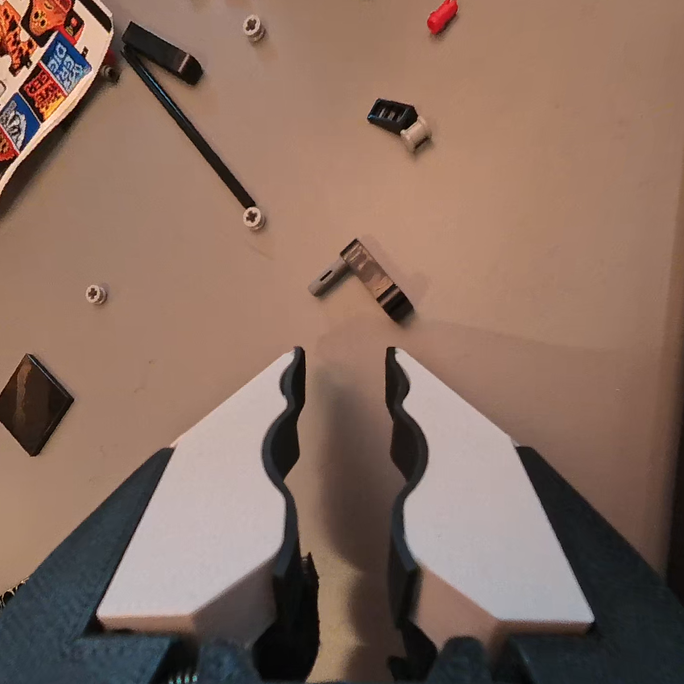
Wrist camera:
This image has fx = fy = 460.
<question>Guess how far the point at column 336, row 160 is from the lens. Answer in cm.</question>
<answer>17.4 centimetres</answer>
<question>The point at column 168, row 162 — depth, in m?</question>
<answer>0.198 metres</answer>
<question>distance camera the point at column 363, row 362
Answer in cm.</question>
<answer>15.8 centimetres</answer>
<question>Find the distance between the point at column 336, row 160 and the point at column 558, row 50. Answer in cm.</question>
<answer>7.6 centimetres</answer>
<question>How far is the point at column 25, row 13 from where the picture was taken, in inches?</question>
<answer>9.2 inches</answer>
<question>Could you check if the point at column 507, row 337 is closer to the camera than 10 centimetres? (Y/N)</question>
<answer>N</answer>
